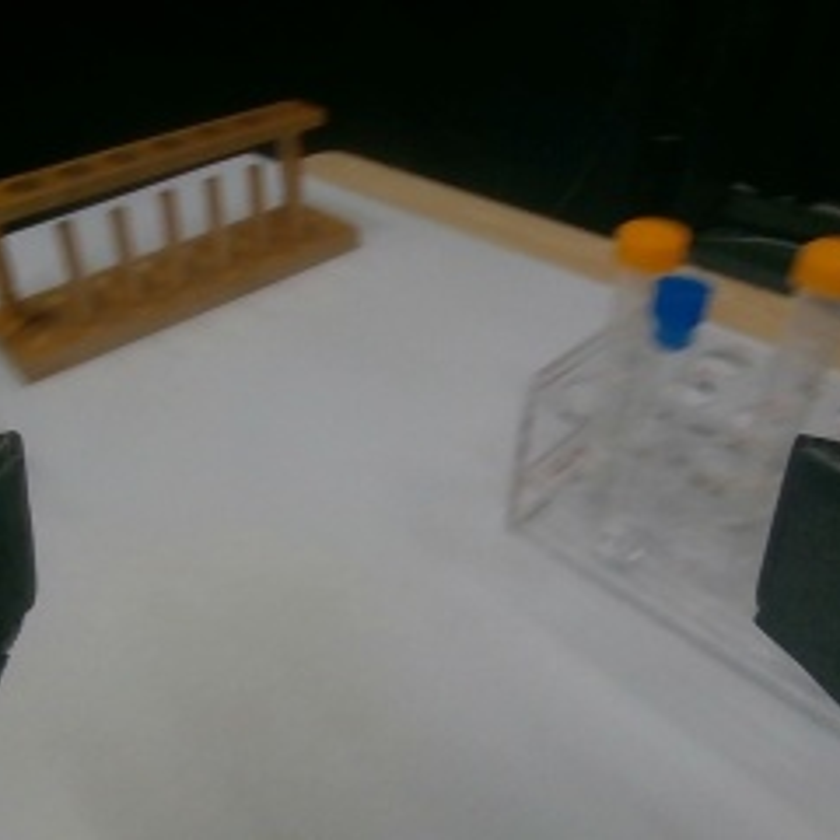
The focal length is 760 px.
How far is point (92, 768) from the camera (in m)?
0.236
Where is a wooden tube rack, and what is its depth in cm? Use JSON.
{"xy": [54, 327], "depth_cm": 42.5}
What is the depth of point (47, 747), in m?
0.242
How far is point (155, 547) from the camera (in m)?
0.310
